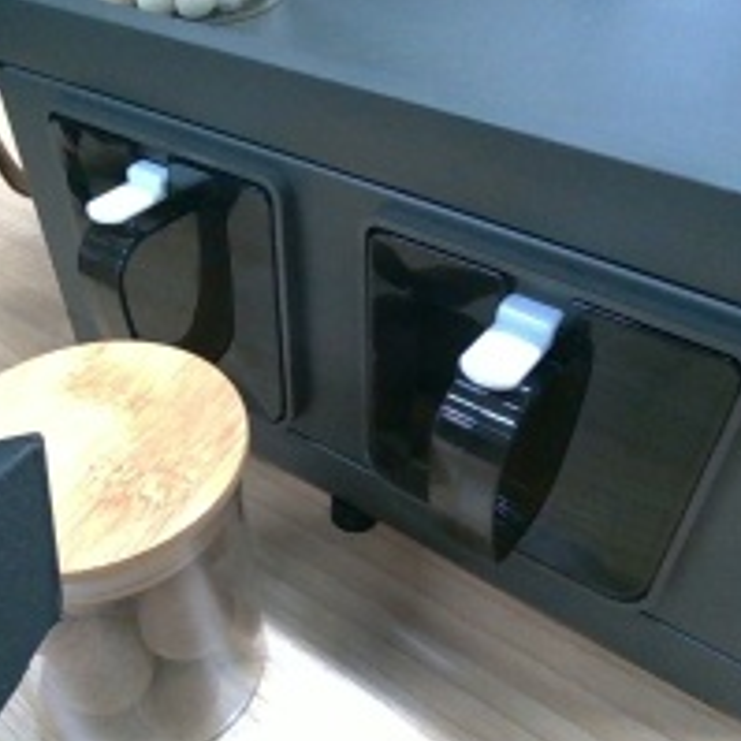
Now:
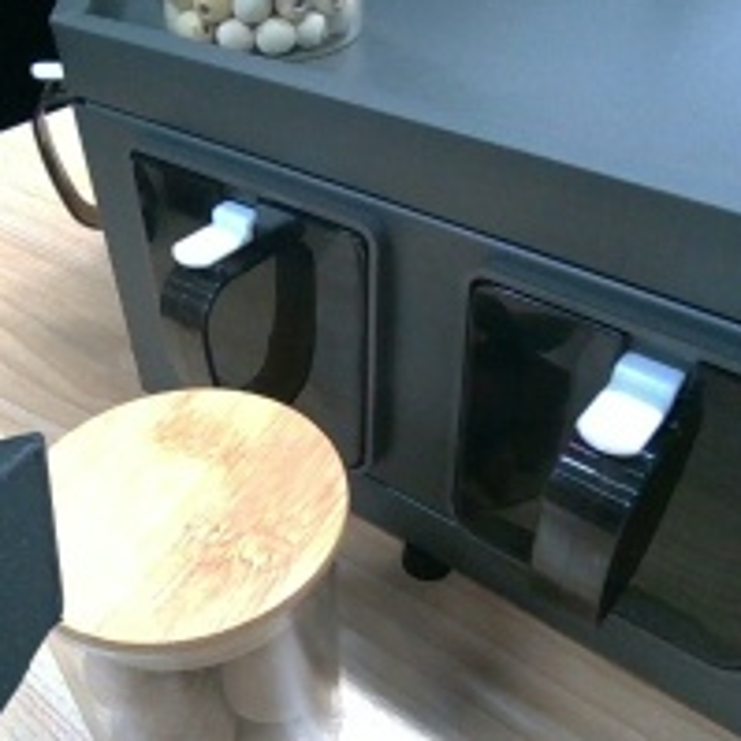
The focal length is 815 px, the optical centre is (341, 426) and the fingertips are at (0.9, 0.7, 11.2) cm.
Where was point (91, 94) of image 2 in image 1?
[9, 58]
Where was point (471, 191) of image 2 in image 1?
[367, 144]
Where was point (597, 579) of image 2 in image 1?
[485, 511]
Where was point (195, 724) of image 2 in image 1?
[112, 663]
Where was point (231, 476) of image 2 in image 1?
[137, 420]
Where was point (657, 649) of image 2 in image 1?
[556, 584]
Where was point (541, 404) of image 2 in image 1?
[451, 353]
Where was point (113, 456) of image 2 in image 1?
[25, 404]
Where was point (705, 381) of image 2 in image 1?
[583, 320]
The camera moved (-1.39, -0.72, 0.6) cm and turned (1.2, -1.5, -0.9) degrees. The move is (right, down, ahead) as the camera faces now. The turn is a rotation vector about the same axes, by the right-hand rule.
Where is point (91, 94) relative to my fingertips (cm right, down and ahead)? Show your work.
Match in image 1: (9, 58)
Lens distortion: small
Corrected for the turn = (9, 58) rotated by (-1.2, 1.5, 0.9) degrees = (42, 77)
Parallax in x = 42 − 91 = -49 px
Pixels from centre = 42 − 341 = -299 px
Depth = (focal length × move right − pixels from centre × move ahead) / parallax = (815 × (-1.39) − (-299) × 0.6) / (-49) = (-1132.85 − (-179.4)) / (-49) = -953.45 / (-49) = 19.5 cm
Right of the camera = (x − centre x) × depth / focal length = (91 − 341) × 19.5 / 815 = -6.0 cm
Down from the camera = (y − centre y) × depth / focal length = (94 − 426) × 19.5 / 815 = -7.9 cm
Offset = (right, down, depth) − fingertips = (-6.0, -7.9, 19.5) − (0.9, 0.7, 11.2) = (-6.9, -8.6, 8.3) cm
Between the fingers? no
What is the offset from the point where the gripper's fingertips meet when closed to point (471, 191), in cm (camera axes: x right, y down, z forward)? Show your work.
Match in image 1: (367, 144)
Lens distortion: small
Corrected for the turn = (367, 144) rotated by (-1.2, 1.5, 0.9) degrees = (392, 163)
Parallax in x = 392 − 471 = -79 px
Pixels from centre = 392 − 341 = 51 px
Depth = (focal length × move right − pixels from centre × move ahead) / parallax = (815 × (-1.39) − 51 × 0.6) / (-79) = (-1132.85 − 30.6) / (-79) = -1163.45 / (-79) = 14.7 cm
Right of the camera = (x − centre x) × depth / focal length = (471 − 341) × 14.7 / 815 = 2.3 cm
Down from the camera = (y − centre y) × depth / focal length = (191 − 426) × 14.7 / 815 = -4.2 cm
Offset = (right, down, depth) − fingertips = (2.3, -4.2, 14.7) − (0.9, 0.7, 11.2) = (1.4, -4.9, 3.5) cm
Between the fingers? no
